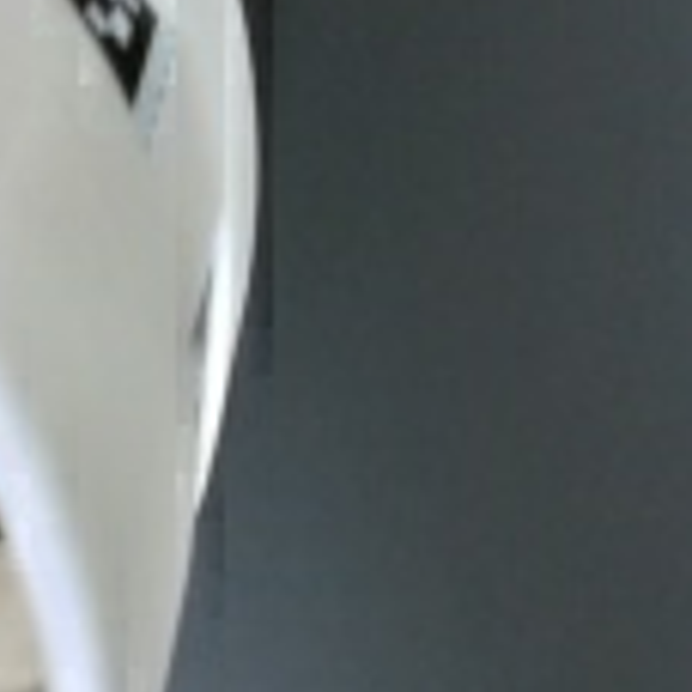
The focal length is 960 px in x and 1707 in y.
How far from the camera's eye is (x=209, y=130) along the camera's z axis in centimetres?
12.7

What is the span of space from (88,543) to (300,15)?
101 millimetres

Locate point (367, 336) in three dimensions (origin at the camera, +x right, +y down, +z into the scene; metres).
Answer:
(0.004, -0.001, 0.177)

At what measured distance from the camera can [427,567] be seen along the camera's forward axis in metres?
0.187

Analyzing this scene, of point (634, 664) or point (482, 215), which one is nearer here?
point (482, 215)

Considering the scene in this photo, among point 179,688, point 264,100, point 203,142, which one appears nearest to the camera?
point 203,142

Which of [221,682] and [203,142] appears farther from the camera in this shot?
[221,682]

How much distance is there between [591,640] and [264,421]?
6.9 cm

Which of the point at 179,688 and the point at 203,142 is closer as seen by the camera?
the point at 203,142

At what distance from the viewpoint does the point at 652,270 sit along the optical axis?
181mm

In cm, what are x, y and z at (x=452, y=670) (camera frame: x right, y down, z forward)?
(2.1, 3.6, 19.3)

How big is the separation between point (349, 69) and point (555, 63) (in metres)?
0.036

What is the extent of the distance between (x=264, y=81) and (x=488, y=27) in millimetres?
39

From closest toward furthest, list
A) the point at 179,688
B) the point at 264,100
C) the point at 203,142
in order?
the point at 203,142 → the point at 264,100 → the point at 179,688

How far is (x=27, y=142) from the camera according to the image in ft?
0.270

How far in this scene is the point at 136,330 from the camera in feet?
0.298

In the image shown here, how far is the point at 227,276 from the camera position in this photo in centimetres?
13.5

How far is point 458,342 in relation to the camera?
17.9cm

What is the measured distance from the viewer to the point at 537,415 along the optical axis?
0.603ft

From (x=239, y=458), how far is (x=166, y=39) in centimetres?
6.9

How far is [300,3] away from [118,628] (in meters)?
0.099

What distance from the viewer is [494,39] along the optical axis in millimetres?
169

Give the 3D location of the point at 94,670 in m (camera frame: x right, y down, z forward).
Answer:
(-0.019, 0.014, 0.070)
